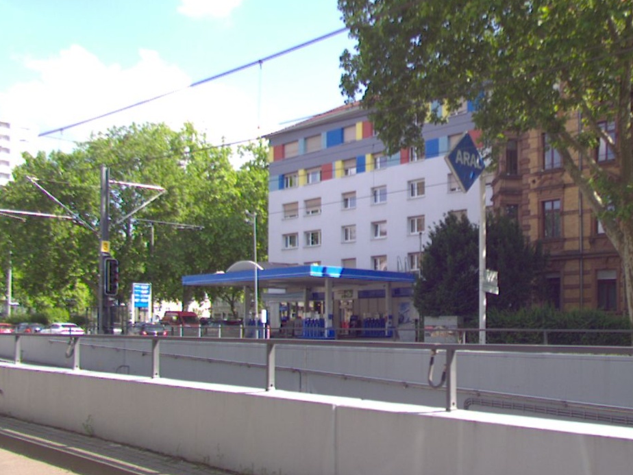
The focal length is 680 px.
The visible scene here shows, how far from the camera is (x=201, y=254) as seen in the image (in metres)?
72.2

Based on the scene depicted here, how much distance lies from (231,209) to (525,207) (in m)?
45.6

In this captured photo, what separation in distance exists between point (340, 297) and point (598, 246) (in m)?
29.7

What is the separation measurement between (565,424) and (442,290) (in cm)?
1924

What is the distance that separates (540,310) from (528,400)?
16.1m

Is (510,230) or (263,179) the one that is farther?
(263,179)

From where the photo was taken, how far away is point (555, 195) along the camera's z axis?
34.1 m

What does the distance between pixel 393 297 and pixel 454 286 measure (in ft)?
78.1

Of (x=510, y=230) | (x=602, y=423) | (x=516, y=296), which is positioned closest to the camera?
(x=602, y=423)

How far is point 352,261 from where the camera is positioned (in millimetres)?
58912

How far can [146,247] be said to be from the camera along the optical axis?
8281 cm

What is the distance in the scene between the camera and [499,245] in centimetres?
3015

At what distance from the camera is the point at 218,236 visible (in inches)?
2909

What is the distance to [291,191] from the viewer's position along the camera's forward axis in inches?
2581

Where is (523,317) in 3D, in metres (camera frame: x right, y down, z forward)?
(8.90, 3.29, 28.41)

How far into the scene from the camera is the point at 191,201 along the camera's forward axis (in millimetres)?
71351

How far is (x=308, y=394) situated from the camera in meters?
17.4

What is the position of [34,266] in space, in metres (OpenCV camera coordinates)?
(-25.93, 2.91, 68.34)

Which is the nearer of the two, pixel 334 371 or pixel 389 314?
pixel 334 371

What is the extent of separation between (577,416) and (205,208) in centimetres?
6697

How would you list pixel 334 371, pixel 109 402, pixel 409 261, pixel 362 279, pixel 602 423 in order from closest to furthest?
pixel 109 402 < pixel 602 423 < pixel 334 371 < pixel 362 279 < pixel 409 261

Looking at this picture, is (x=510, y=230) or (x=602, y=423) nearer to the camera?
(x=602, y=423)

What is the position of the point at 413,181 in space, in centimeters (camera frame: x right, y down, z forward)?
(775, -432, 5407)
